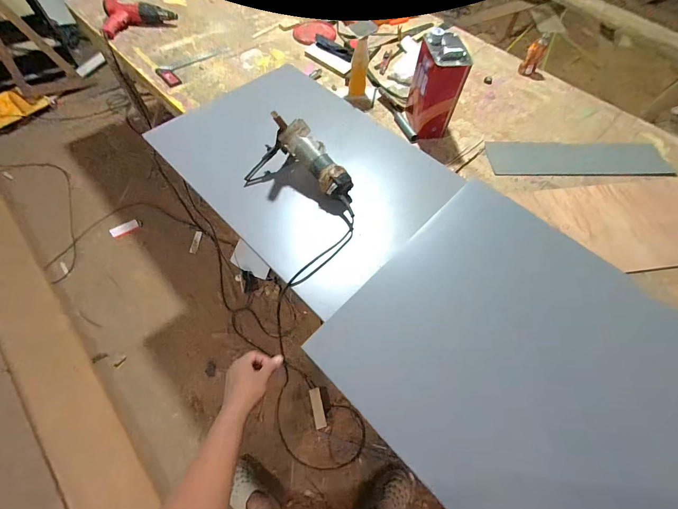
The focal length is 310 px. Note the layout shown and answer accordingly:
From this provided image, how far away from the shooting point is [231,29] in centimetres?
134.6

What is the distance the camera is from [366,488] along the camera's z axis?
1.25 meters

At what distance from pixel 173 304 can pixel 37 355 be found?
595 millimetres

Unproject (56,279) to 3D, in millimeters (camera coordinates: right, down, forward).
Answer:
(-1463, 130, 1621)

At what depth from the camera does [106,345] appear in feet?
5.49

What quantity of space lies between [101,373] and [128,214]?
2.871 feet

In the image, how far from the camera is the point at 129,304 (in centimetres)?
176.9

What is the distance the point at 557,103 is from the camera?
1.22m

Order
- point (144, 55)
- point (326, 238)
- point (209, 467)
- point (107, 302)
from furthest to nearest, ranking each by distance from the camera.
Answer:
point (107, 302), point (144, 55), point (326, 238), point (209, 467)

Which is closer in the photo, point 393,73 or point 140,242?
point 393,73

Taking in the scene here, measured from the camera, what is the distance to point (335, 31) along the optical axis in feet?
4.47

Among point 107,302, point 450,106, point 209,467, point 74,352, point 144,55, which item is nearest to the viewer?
point 209,467

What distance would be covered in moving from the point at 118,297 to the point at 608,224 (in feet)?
7.22

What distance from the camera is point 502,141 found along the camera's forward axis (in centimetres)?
109.6

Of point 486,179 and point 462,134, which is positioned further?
point 462,134

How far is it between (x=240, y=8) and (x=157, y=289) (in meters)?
1.52

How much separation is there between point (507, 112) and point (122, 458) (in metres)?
1.98

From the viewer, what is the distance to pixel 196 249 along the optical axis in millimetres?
1791

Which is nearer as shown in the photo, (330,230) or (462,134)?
(330,230)

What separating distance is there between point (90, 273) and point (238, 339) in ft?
2.99

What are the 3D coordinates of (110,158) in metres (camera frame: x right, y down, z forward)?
(-1.504, -0.633, 2.065)

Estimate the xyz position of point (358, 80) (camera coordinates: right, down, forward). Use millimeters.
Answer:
(68, -617, 1109)

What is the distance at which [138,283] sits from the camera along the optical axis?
1801mm
